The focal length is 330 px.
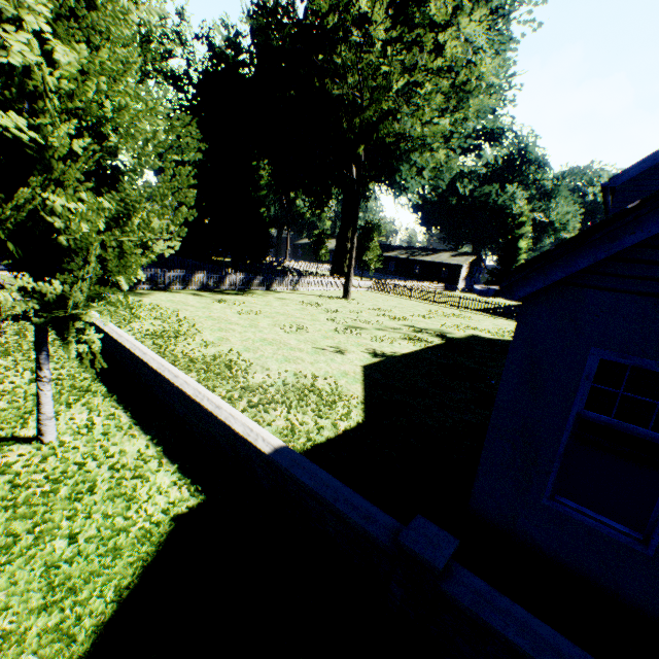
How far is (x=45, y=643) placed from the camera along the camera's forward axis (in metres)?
2.75

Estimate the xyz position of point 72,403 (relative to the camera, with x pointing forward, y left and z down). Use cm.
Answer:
(643, 502, 144)

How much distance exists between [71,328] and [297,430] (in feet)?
13.4

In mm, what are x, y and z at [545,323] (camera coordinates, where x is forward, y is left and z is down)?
(4016, -2629, -69)

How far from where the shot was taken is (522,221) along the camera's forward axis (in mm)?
53469

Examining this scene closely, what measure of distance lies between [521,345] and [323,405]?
4742mm

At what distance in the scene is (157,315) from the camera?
13.9 meters

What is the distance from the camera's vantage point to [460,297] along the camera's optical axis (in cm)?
3069

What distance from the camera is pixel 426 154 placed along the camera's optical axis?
2430 centimetres

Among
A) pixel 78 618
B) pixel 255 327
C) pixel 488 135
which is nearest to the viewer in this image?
pixel 78 618

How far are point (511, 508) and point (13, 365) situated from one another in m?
10.6

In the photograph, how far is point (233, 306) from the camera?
18234 mm

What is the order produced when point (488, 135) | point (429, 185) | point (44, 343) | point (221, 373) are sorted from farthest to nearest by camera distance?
1. point (488, 135)
2. point (429, 185)
3. point (221, 373)
4. point (44, 343)

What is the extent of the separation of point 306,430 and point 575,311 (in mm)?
4841

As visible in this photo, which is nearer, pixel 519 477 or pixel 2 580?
pixel 2 580

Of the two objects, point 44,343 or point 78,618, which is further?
point 44,343

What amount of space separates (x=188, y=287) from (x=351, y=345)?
1440cm

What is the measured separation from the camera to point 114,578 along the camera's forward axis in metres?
3.35

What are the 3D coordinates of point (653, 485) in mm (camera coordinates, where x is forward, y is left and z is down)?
(6320, -6212, 2992)

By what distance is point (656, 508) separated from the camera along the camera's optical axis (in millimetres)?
3537

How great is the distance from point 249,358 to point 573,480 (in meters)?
8.31

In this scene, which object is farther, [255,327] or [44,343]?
[255,327]

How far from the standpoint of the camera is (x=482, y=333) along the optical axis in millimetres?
20125
